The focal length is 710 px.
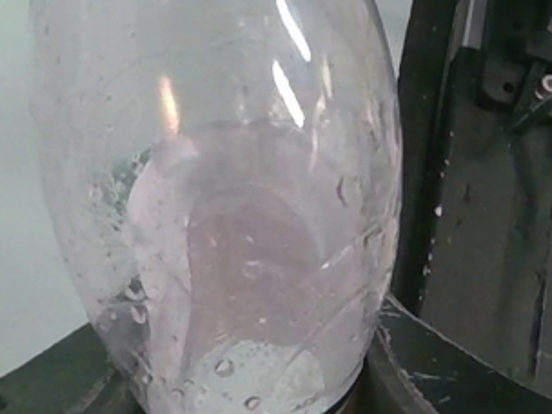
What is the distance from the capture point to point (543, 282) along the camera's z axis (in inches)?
14.17

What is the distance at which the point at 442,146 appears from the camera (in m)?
0.38

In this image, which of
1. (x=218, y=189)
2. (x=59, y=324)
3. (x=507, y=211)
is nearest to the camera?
(x=218, y=189)

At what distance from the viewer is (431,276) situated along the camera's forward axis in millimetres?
354

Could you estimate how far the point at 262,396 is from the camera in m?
0.09

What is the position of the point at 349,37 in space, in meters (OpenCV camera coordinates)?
(0.009, -0.022, 0.091)

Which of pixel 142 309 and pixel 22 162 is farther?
pixel 22 162

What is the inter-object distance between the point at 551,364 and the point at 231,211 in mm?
307

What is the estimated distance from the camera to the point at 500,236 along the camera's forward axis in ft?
1.20

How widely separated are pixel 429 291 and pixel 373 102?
27.0 centimetres

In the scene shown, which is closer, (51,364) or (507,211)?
(51,364)

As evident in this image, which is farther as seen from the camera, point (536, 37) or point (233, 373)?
point (536, 37)

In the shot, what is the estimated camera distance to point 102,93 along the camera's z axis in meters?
0.08

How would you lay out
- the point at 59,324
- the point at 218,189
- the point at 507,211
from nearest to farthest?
1. the point at 218,189
2. the point at 59,324
3. the point at 507,211

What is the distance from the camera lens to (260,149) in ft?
0.27

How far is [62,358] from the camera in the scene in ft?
0.30

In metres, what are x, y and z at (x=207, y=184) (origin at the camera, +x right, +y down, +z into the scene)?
(-0.008, -0.003, 0.083)

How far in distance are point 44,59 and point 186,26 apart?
20mm

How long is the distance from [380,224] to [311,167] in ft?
0.07

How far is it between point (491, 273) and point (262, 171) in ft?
0.98

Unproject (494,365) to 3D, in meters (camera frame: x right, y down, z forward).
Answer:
(0.105, 0.076, 0.345)

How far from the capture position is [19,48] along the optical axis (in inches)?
14.23

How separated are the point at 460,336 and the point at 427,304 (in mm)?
22
